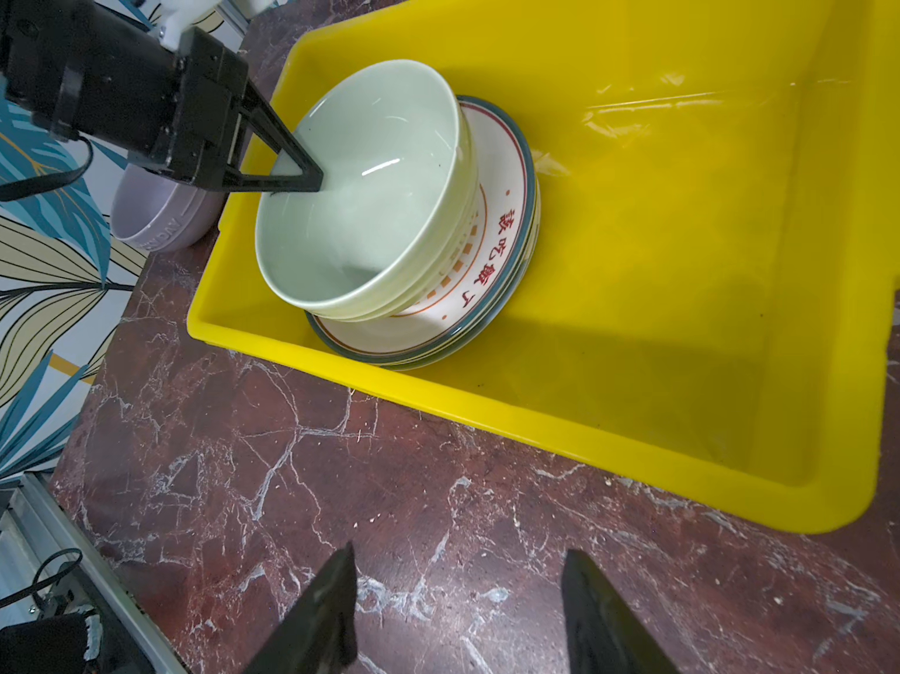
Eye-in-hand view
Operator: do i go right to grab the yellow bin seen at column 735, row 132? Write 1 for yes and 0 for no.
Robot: 1
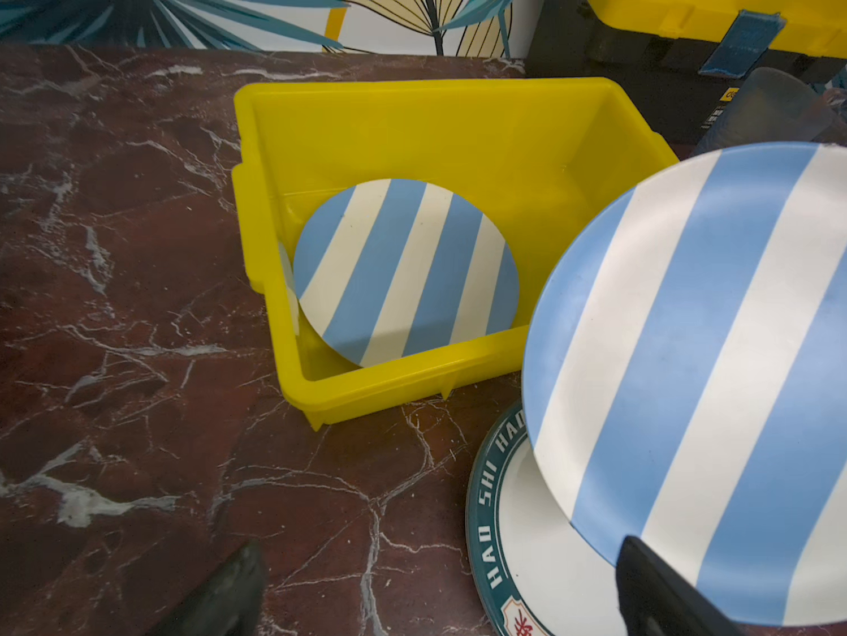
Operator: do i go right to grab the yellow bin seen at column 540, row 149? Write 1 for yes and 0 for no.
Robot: 1
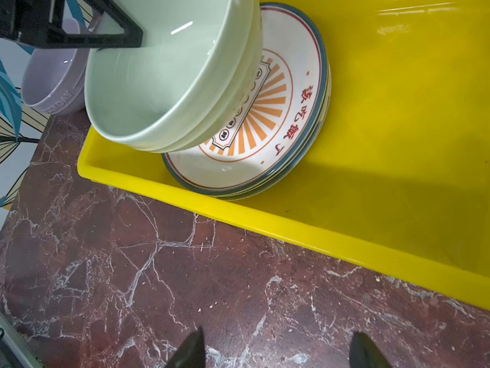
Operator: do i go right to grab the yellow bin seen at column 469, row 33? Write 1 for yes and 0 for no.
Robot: 1
